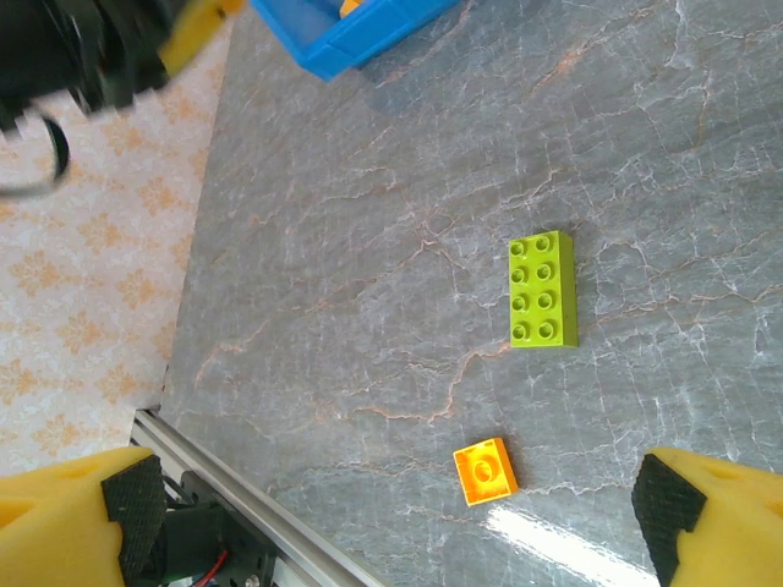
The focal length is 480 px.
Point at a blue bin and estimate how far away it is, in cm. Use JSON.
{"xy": [324, 43], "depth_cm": 39.8}
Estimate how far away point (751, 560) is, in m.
0.064
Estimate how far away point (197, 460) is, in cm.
55.2
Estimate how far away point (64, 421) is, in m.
0.658
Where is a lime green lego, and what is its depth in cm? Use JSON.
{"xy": [542, 275], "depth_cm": 26.5}
